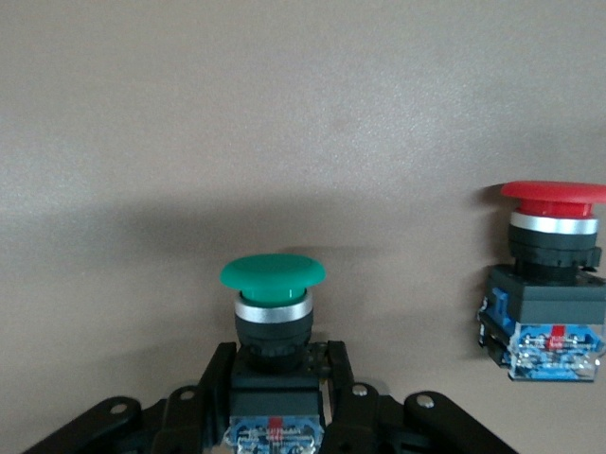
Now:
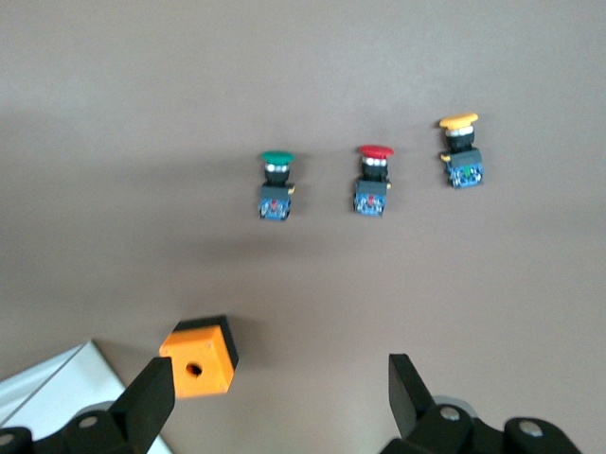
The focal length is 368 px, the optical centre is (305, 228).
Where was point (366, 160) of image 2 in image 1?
[535, 223]
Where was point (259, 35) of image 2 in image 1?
out of view
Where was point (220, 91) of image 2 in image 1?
[95, 67]
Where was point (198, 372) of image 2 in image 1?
out of view
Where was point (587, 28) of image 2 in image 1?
out of view
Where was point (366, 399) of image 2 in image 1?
out of view
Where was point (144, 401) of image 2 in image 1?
on the gripper
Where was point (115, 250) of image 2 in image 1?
out of view
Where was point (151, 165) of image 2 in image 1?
out of view
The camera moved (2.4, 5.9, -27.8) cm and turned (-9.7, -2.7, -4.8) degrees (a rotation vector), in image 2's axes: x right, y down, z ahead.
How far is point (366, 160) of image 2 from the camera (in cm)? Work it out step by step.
Same point in image 1: (535, 223)
Lens distortion: small
With the camera's turn undone = (535, 223) rotated by (9.7, 2.7, 4.8) degrees = (565, 180)
Disparity in x = 565 - 366 = 199 px
Pixels from centre = 565 - 305 = 260 px
Depth = (focal length * move right - pixels from centre * move ahead) / disparity = (368 * 2.4 - 260 * (-27.8)) / 199 = (883.2 - (-7228)) / 199 = 8111.2 / 199 = 40.8 cm
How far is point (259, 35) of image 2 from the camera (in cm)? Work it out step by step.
Same point in image 1: out of view, so can't triangulate
Depth by eye: about 39.9 cm
